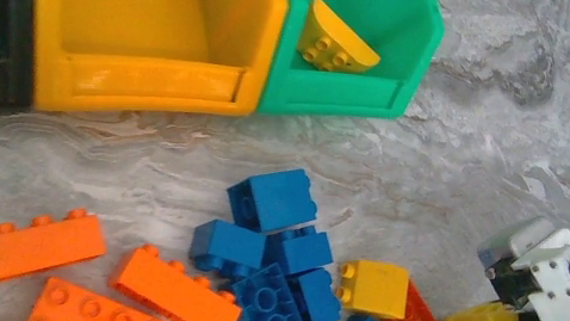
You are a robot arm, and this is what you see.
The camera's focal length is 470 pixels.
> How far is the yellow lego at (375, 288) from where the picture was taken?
around 29.7 cm
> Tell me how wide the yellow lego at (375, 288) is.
around 4.2 cm
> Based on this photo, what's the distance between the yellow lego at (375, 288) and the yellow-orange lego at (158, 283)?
around 14.4 cm
